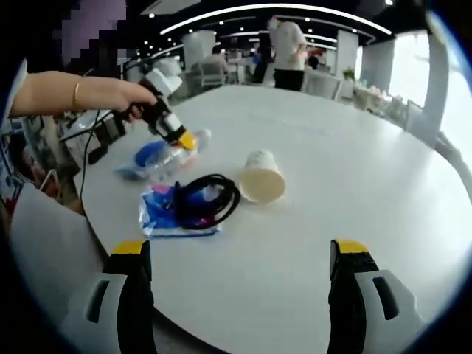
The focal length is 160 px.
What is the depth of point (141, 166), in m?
0.32
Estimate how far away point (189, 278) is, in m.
0.16
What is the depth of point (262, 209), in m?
0.24
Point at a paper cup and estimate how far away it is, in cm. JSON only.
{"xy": [261, 177], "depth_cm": 22.5}
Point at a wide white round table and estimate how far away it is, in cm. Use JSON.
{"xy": [354, 169], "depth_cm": 30.5}
